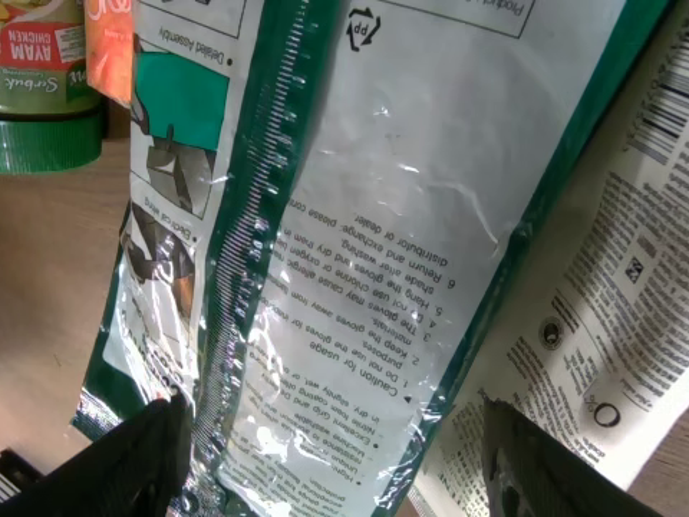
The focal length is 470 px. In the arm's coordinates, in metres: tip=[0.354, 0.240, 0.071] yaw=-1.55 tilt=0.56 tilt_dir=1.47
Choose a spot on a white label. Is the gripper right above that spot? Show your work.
White label: pixel (650, 285)
Going straight down, the gripper lands at: (371, 374)
Error right in the picture ≈ 0.051 m
Error up in the picture ≈ 0.032 m
Picture right, in the arm's axes = (cos(yaw), sin(yaw)) = (cos(-1.55), sin(-1.55)) = (0.021, -1.000)
Picture up, in the arm's axes = (-sin(yaw), cos(yaw)) = (1.000, 0.021)
Move = error right × picture right + error up × picture up = 0.051 × (0.021, -1.000) + 0.032 × (1.000, 0.021) = (0.033, -0.050) m
Target = tip + move = (0.354, 0.240) + (0.033, -0.050) = (0.387, 0.190) m
Distance to move = √(0.033² + (-0.050)²) = 0.060 m
Lined up (within 0.02 m)? 0.060 ≥ 0.02, so no
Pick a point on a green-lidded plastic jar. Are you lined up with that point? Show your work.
Green-lidded plastic jar: pixel (9, 105)
Going straight down, the gripper lands at: (371, 374)
Error right in the picture ≈ -0.156 m
Error up in the picture ≈ 0.058 m
Picture right, in the arm's axes = (cos(yaw), sin(yaw)) = (cos(-1.55), sin(-1.55)) = (0.021, -1.000)
Picture up, in the arm's axes = (-sin(yaw), cos(yaw)) = (1.000, 0.021)
Move = error right × picture right + error up × picture up = -0.156 × (0.021, -1.000) + 0.058 × (1.000, 0.021) = (0.055, 0.157) m
Target = tip + move = (0.354, 0.240) + (0.055, 0.157) = (0.409, 0.397) m
Distance to move = √(0.055² + 0.157²) = 0.166 m
Lined up (within 0.02 m)? 0.166 ≥ 0.02, so no
